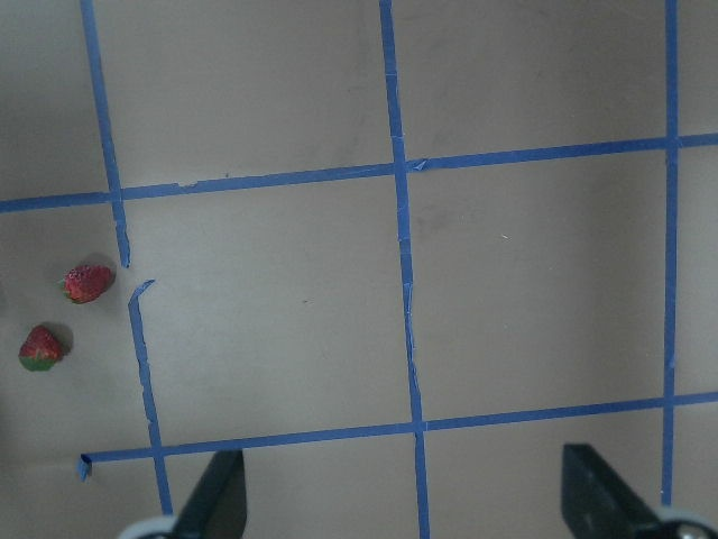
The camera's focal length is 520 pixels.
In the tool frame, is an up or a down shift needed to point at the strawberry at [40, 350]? down
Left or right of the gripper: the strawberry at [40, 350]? left
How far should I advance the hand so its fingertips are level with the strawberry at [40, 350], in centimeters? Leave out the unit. 27.6
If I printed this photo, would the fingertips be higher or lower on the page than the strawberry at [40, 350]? lower
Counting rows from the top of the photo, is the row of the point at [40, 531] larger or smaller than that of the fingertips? larger
